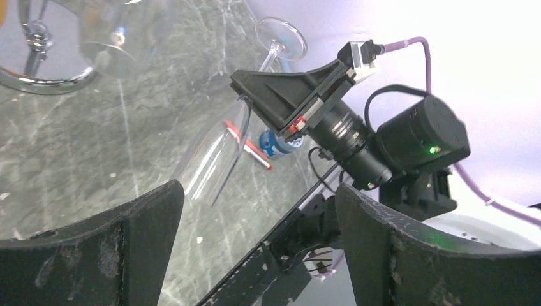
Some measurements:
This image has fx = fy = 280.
> How far does the camera sit from the point at (380, 179)?
(A) 15.6 centimetres
(B) 7.6 centimetres
(C) 3.8 centimetres
(D) 31.7 centimetres
(D) 31.7 centimetres
> What is the direct line distance between the point at (233, 224) and the point at (455, 122)?
(A) 35.8 centimetres
(B) 19.5 centimetres
(A) 35.8 centimetres
> Not the pixel distance, the real one: how far is the point at (469, 55) from the point at (254, 117)?
(A) 43.0 centimetres
(B) 70.7 centimetres
(A) 43.0 centimetres
> depth from camera for the point at (455, 122)
(A) 19.1 centimetres
(B) 45.9 centimetres
(C) 29.6 centimetres
(C) 29.6 centimetres
> Of the two, the point at (360, 291) and the point at (233, 224), which is closest to the camera?
(A) the point at (360, 291)
(B) the point at (233, 224)
(A) the point at (360, 291)
> Determine the additional camera distance of the point at (469, 55) over the point at (318, 95).
(A) 22.2 centimetres
(B) 35.8 centimetres
(A) 22.2 centimetres
> Taking 96 centimetres as the threshold, is the point at (254, 117) beyond it from the camera?
(A) Yes
(B) No
(B) No
> Kindly provide the distance between the point at (318, 95) and the point at (360, 291).
(A) 22.0 centimetres
(B) 96.6 centimetres
(C) 46.1 centimetres
(A) 22.0 centimetres
